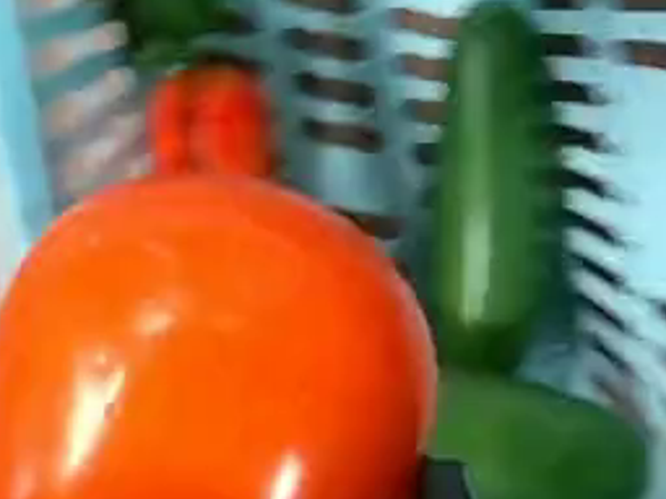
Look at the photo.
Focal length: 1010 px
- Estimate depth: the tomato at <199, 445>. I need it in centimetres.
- 13.3cm
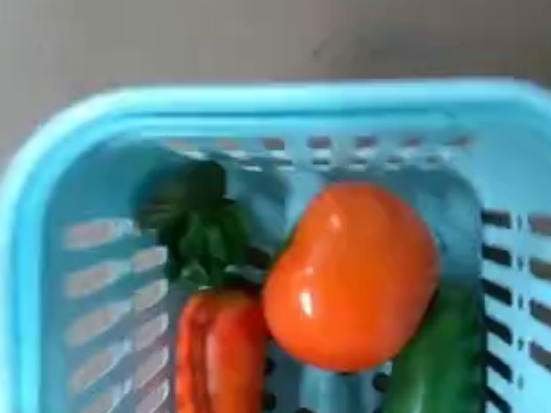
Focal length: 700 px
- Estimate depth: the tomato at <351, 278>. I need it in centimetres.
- 27.8cm
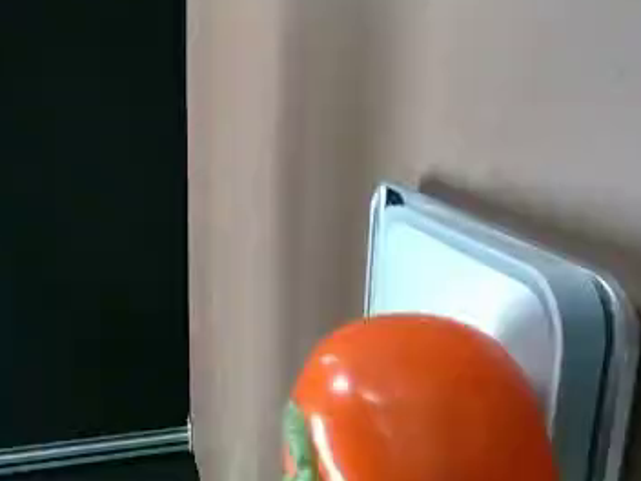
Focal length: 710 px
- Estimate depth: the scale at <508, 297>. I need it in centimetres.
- 21.2cm
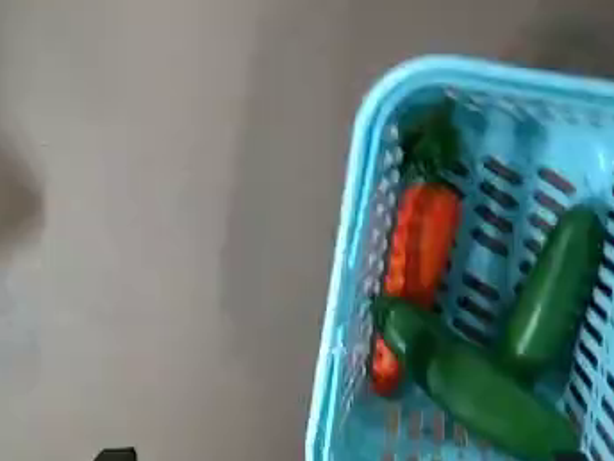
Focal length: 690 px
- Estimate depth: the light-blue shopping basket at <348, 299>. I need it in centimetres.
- 40.0cm
